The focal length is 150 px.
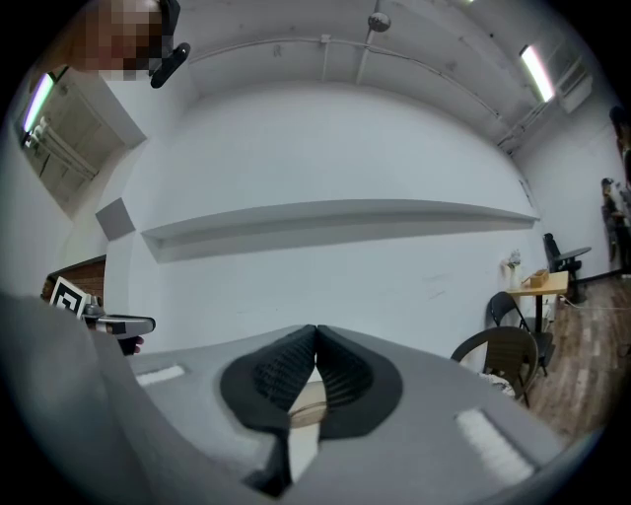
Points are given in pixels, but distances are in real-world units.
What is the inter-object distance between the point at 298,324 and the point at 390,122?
153.3 cm

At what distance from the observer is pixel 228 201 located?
606 mm

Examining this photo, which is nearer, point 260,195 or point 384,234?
point 260,195

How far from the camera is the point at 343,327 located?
665 mm

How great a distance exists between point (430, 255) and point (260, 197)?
1.008 m

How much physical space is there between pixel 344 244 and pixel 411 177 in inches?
22.38

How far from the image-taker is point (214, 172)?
647 millimetres

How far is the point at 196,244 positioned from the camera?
71.0cm

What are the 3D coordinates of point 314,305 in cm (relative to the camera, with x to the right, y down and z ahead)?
(-1.4, 25.4, 68.5)

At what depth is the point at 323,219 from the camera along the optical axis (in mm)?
792

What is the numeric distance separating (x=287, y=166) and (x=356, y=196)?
373 millimetres

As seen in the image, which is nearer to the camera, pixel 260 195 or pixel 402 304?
pixel 260 195

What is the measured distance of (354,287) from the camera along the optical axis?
2.361 feet

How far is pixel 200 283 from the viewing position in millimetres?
664

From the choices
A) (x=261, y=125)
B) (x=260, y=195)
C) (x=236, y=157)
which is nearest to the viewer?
(x=260, y=195)

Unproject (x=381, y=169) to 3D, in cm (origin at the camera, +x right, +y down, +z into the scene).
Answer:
(35.1, -45.5, 71.8)

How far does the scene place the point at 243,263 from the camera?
2.321 feet
